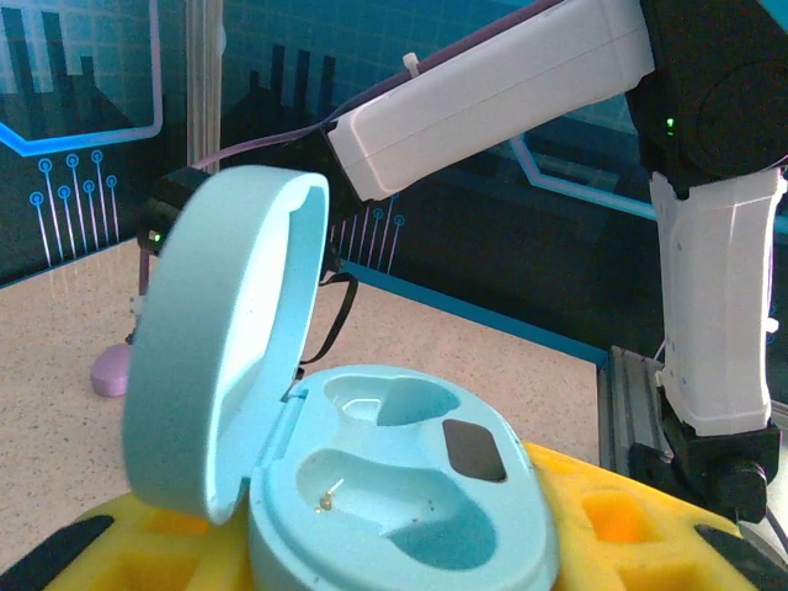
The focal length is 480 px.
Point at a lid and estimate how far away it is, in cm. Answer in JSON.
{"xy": [219, 335], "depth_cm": 4.6}
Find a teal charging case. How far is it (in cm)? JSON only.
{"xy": [382, 477], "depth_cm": 6.5}
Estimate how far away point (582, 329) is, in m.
0.722
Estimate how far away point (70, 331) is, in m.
0.521
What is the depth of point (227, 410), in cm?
7.2
